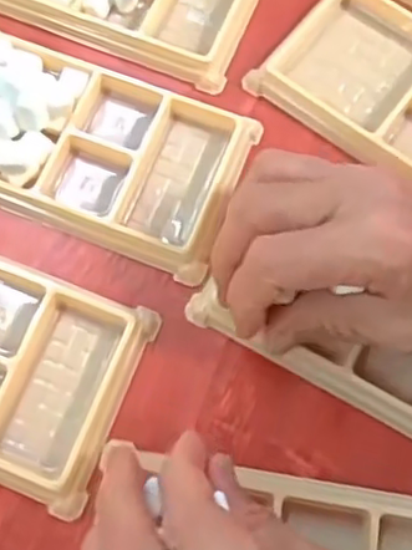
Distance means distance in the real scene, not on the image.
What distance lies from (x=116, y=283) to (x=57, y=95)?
3.49 inches

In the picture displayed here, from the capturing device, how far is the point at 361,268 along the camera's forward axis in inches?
10.04

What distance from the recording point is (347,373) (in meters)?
0.30

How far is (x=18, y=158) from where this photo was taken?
0.33 meters

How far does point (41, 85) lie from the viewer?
1.122ft

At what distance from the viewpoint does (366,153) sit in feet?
1.11

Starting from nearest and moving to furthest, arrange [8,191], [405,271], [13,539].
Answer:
[405,271] → [13,539] → [8,191]

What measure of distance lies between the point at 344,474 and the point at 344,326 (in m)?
0.06

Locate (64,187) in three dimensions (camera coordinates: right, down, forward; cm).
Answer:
(-6.2, -3.8, 34.0)

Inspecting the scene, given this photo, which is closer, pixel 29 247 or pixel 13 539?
pixel 13 539

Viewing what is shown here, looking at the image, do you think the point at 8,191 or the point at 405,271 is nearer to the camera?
the point at 405,271

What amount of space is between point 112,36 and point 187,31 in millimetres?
37

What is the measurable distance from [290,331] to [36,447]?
103 mm

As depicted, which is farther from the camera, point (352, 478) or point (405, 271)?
point (352, 478)

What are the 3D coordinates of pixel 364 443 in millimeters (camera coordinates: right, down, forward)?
(59, 62, 307)

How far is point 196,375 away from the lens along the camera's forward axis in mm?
312

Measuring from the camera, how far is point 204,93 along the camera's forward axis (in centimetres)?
35.2

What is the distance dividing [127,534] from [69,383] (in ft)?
0.25

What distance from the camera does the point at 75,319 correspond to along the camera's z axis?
1.032 ft

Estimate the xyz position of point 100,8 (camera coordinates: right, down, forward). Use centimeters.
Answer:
(-4.9, -12.5, 35.7)

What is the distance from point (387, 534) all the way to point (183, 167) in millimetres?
163

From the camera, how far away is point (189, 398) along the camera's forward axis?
0.31 meters

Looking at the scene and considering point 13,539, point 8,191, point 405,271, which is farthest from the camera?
point 8,191
